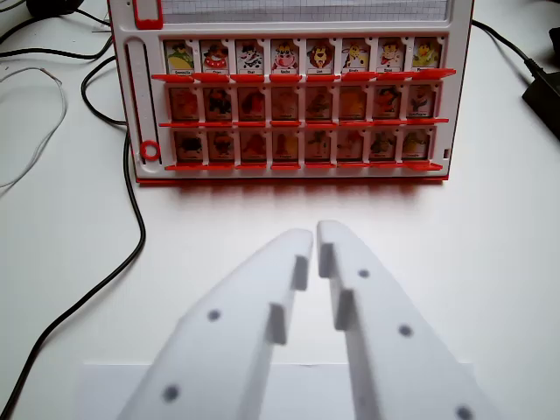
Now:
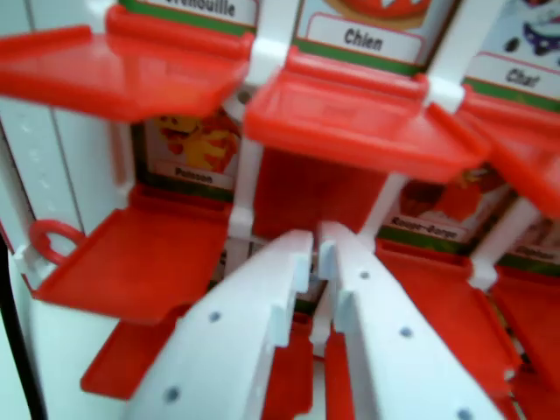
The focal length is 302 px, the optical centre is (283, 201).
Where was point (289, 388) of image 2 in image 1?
[225, 167]
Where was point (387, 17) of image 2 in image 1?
[220, 67]
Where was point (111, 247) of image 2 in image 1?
[171, 126]
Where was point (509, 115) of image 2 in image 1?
[246, 78]
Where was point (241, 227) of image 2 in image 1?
[202, 125]
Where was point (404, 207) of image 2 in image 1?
[245, 111]
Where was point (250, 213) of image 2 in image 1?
[204, 121]
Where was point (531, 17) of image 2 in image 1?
[246, 61]
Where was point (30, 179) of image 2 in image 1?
[143, 127]
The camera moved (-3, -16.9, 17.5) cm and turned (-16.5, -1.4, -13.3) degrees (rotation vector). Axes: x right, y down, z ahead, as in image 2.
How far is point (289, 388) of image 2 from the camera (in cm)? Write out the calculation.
In image 1: (225, 167)
Lens distortion: small
With the camera's turn undone = (225, 167) rotated by (16.5, 1.4, 13.3) degrees = (249, 61)
Parallax in y = 61 − 388 = -327 px
Pixels from centre = 61 − 201 = -140 px
Depth = (focal length × move down − pixels from centre × move ahead) / parallax = (302 × (-16.9) − (-140) × 17.5) / (-327) = (-5103.8 − (-2450)) / (-327) = -2653.8 / (-327) = 8.1 cm
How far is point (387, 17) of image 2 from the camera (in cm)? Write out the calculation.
In image 1: (220, 67)
Lens distortion: small
With the camera's turn undone = (220, 67) rotated by (16.5, 1.4, 13.3) degrees = (266, -68)
Parallax in x = 266 − 387 = -121 px
Pixels from centre = 266 − 283 = -17 px
Depth = (focal length × move right − pixels from centre × move ahead) / parallax = (302 × (-3) − (-17) × 17.5) / (-121) = (-906 − (-297.5)) / (-121) = -608.5 / (-121) = 5.0 cm
